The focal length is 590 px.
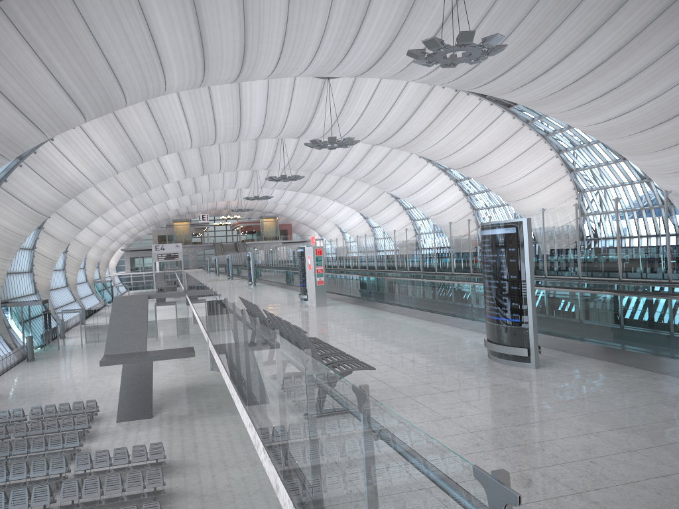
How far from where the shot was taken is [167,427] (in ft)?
76.8

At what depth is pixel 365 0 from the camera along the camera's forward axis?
26783mm

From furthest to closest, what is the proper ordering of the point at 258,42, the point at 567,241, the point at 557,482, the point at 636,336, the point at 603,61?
the point at 603,61 → the point at 258,42 → the point at 567,241 → the point at 636,336 → the point at 557,482

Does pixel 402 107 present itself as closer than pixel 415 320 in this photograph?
No

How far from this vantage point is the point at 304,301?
63.5 ft

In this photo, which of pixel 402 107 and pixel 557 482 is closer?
pixel 557 482

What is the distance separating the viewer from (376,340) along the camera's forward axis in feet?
33.9

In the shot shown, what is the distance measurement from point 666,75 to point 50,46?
101ft

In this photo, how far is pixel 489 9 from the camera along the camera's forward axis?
93.4 ft

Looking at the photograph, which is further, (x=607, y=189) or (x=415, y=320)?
(x=607, y=189)

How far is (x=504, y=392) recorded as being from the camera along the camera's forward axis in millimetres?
6241

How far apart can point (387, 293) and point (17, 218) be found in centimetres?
3608

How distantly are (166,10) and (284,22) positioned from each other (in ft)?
17.7

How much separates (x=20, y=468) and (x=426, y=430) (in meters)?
16.8

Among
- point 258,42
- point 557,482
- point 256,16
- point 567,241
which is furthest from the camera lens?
point 258,42

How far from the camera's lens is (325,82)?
43.1 metres

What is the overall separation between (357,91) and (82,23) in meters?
24.5

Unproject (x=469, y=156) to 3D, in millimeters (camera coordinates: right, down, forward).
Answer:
(11582, -8753, 52271)

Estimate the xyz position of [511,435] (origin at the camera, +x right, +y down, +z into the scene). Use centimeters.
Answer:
(142, 149, 485)

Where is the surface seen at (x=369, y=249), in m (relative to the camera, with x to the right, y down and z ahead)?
(1.07, -0.18, 21.25)

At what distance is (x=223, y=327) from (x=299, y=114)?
39.7 m

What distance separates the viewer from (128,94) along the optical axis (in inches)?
1130

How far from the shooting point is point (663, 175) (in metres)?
39.6
